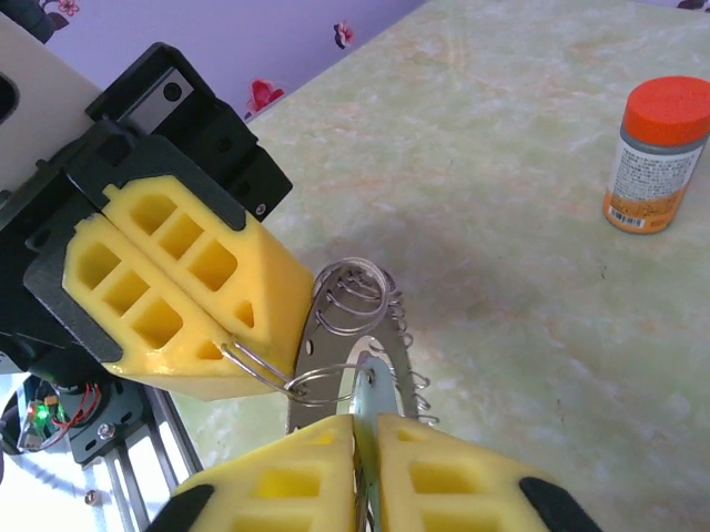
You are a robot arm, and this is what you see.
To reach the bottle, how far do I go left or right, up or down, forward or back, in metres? 0.193 to the right, 0.036 up and 0.215 forward
